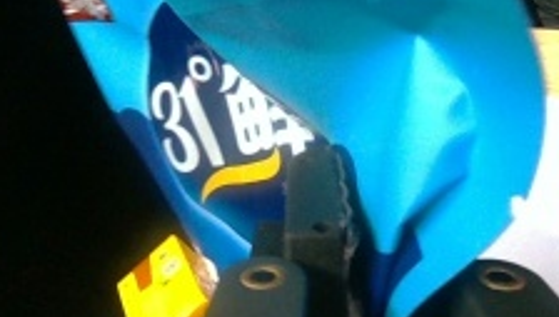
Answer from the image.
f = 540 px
> Please compare the point at <203, 295> and the point at <73, 173> and say which is nearer to the camera.
the point at <203, 295>
> Depth reading at the point at <58, 180>?
roughly 104.9 centimeters
> Please determine whether the point at <410, 283> is closer to the camera than the point at <101, 298>. Write 1 for yes and 0 for no.
1
> From this vantage point, how far off is the point at <555, 23>?
roughly 139.5 centimeters
> Report the point-to-point distance between the point at <101, 298> and the point at <410, 283>.
roughly 118.8 centimeters
> depth of the point at <38, 278>
roughly 108.7 centimeters
